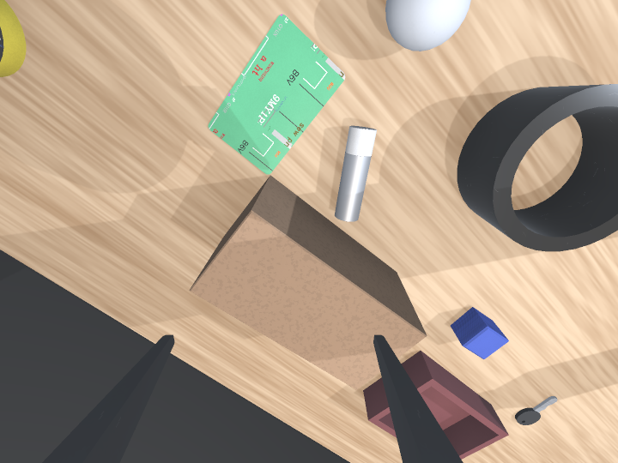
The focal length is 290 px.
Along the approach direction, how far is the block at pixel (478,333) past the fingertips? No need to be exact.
0.11 metres
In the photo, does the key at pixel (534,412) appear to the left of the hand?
nope
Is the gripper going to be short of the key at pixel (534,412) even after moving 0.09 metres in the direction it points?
yep
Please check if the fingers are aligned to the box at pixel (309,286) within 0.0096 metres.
nope
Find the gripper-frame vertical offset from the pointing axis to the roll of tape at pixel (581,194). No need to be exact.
up 0.02 metres
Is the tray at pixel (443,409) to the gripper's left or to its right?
right
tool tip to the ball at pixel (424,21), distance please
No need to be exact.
0.16 metres
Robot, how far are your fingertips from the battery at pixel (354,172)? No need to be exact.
0.13 metres
